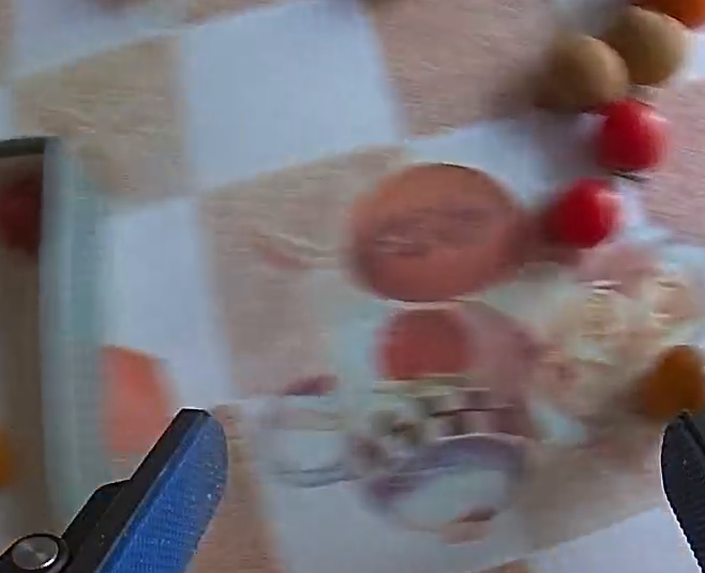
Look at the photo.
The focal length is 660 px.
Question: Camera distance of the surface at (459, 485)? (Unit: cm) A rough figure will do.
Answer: 17cm.

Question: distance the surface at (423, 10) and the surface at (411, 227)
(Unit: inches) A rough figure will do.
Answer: 3in.

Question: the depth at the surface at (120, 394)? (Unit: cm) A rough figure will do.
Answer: 18cm.

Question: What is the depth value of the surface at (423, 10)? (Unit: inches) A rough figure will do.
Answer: 8in.

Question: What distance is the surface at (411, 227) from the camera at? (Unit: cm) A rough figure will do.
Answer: 19cm.

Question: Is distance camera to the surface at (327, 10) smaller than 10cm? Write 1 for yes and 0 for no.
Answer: 0

